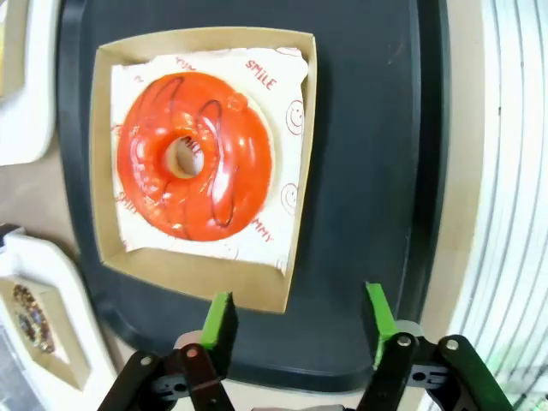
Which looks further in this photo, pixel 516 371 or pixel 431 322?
pixel 516 371

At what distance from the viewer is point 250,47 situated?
0.143 meters

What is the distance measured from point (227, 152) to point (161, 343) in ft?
0.642

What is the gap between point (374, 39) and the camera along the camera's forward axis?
147 mm

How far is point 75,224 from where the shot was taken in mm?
224

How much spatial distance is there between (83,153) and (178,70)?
0.395 ft

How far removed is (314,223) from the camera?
185 mm

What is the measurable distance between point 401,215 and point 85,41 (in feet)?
0.861

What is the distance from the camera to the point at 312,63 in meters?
0.136

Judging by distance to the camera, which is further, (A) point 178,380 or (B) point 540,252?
(B) point 540,252

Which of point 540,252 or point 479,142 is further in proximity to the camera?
point 540,252

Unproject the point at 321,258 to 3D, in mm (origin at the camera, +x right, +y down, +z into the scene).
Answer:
(30, 30, 190)

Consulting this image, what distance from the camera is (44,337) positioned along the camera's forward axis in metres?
0.271

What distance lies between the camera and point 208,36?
138 millimetres

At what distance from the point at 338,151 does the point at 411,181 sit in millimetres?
45

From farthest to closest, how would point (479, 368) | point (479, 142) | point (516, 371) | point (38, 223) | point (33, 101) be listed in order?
point (516, 371) > point (38, 223) > point (33, 101) > point (479, 142) > point (479, 368)

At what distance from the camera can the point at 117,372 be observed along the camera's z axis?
0.284 m

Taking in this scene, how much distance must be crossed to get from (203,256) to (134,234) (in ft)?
0.168

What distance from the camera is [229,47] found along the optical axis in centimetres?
14.5

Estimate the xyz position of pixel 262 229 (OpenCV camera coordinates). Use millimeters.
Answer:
(-7, 11, 180)

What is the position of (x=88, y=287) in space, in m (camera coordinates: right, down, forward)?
(-0.170, 0.071, 0.244)

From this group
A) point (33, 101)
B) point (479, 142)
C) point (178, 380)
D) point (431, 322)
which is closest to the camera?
point (178, 380)

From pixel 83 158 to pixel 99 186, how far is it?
0.063 metres
